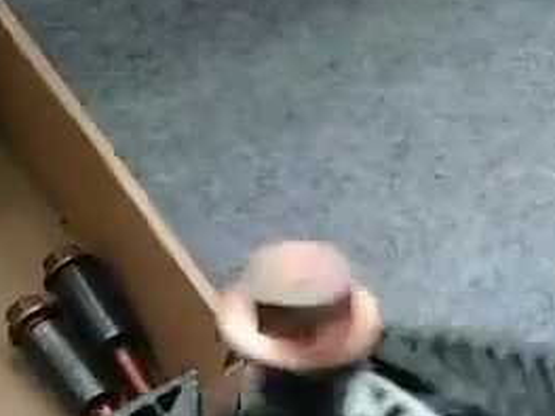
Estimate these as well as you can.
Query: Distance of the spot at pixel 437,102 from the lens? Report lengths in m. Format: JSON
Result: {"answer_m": 0.399}
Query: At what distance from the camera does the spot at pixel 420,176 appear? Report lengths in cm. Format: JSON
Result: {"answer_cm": 37.1}
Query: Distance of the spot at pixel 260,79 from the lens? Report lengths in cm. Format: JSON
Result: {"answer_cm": 38.7}
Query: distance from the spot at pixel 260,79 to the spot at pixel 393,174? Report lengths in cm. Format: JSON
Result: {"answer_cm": 6.7}
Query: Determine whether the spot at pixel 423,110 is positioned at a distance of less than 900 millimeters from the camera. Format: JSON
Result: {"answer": true}
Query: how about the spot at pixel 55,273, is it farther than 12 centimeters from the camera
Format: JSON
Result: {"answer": true}
